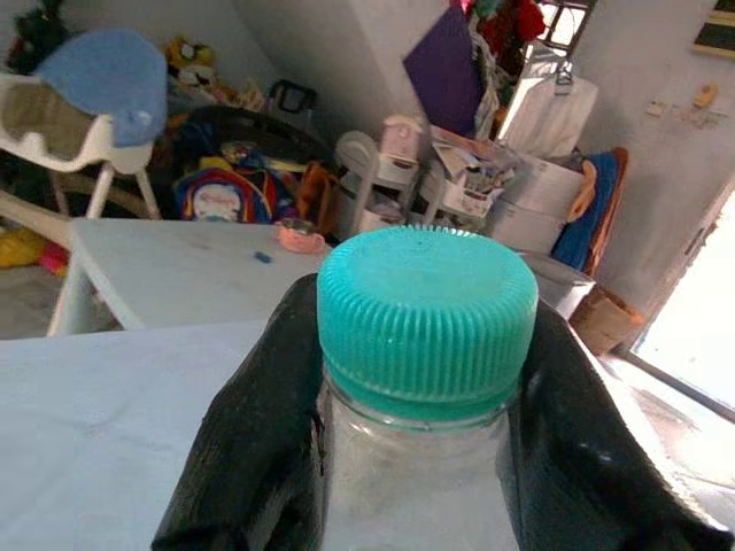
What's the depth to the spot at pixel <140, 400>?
I'd say 288 mm.

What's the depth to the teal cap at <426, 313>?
I'd say 60 mm.

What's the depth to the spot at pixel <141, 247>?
I'd say 1039 mm.

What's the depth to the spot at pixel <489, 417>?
I'd say 67 mm.

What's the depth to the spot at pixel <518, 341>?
I'd say 64 mm.

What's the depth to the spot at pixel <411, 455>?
I'd say 68 mm.

